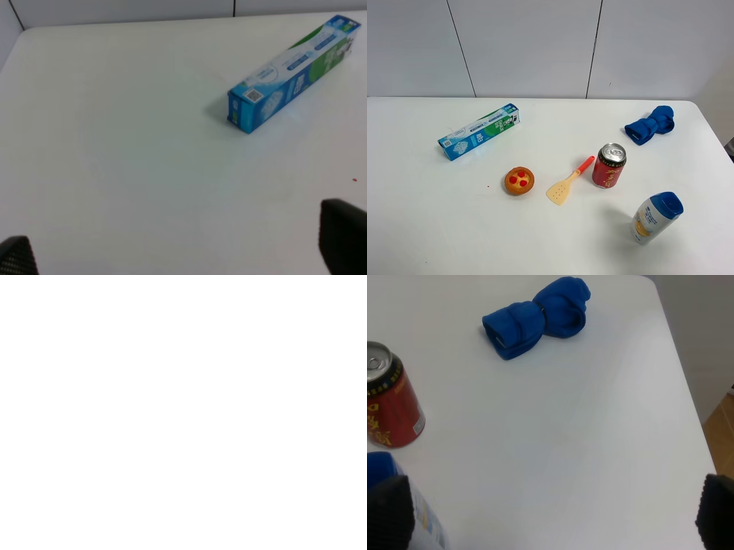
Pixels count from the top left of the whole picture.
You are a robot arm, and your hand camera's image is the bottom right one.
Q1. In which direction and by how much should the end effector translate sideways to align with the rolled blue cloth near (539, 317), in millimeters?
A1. For the rolled blue cloth near (539, 317): 17mm left.

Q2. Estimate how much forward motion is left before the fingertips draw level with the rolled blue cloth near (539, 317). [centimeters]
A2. Looks like 40.6cm.

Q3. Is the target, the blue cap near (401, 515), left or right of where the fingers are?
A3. left

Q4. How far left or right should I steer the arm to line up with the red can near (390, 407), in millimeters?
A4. Approximately 163mm left.

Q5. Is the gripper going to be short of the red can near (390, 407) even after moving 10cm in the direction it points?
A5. yes

